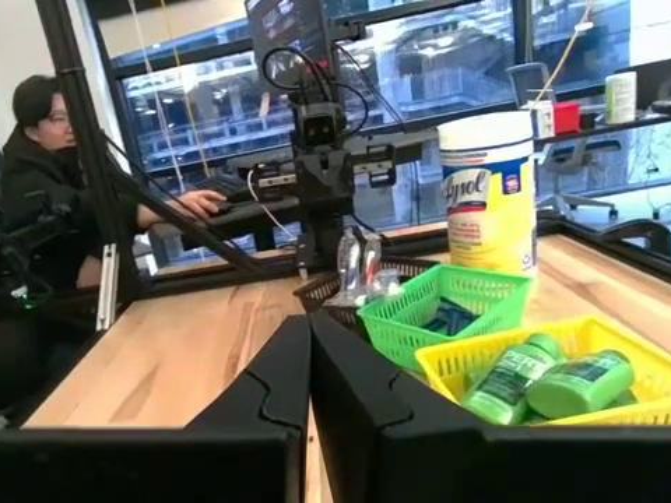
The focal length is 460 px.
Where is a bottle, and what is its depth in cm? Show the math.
Pixel: (583, 383)
Edge pixels: (528, 401), (632, 371)
Apparent span = √((632 - 528)² + (401 - 371)²) = 108 px
Physical span ≈ 7.6 cm
Distance from the camera = focal length × physical span / apparent span = 460 × 7.6 / 108 = 32.4 cm
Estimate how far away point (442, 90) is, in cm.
337.1
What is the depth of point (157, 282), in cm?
85.3
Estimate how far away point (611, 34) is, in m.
3.170
